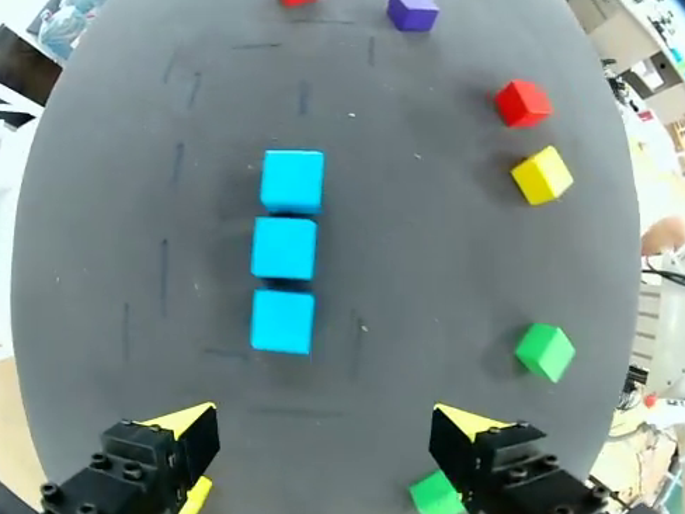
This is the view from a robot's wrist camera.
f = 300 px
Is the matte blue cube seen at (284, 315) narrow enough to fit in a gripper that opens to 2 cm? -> no
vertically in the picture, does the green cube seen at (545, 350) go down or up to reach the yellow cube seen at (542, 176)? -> up
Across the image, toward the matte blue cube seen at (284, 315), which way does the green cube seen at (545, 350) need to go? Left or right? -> left
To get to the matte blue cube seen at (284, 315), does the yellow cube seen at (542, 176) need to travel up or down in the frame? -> down
